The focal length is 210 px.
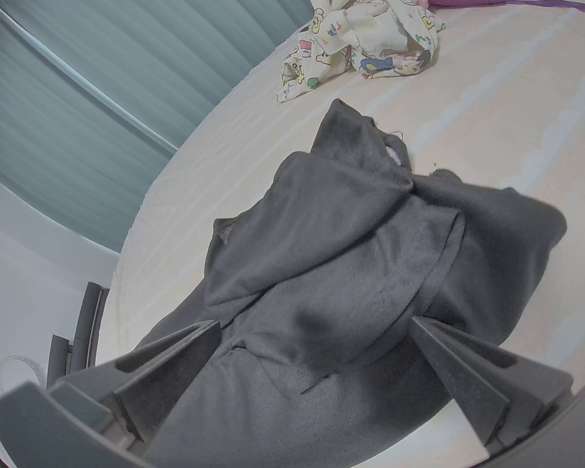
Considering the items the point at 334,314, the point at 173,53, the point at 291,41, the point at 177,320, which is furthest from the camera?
the point at 173,53

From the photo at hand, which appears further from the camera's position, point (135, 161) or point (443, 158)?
point (135, 161)

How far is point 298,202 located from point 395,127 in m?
0.11

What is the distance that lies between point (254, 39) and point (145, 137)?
106.7 centimetres

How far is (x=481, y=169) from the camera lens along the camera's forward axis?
0.09 meters

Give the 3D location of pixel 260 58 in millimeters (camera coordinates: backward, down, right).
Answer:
(-1119, -1187, -244)

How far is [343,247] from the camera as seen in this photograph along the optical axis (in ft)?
0.39

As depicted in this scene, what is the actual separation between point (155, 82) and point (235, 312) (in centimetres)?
167.0

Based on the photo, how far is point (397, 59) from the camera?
16.6 centimetres

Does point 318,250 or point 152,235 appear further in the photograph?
point 152,235

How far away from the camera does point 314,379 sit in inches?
3.88

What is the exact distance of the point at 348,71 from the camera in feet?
0.80

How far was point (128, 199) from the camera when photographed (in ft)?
5.37

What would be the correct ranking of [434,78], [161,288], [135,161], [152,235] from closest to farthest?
[434,78] → [161,288] → [152,235] → [135,161]

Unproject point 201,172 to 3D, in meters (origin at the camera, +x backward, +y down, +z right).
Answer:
(-0.469, -0.147, -0.224)

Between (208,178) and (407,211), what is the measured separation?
0.40 m

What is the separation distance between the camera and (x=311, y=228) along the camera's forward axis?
5.36 inches

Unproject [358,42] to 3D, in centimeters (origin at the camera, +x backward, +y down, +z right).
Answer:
(-16.6, -21.2, 7.0)

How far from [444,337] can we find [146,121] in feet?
6.08

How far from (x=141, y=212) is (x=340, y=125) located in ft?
4.23

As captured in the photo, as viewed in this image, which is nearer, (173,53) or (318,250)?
(318,250)

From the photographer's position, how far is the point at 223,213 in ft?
0.92

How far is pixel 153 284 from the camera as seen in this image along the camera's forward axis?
1.218 feet
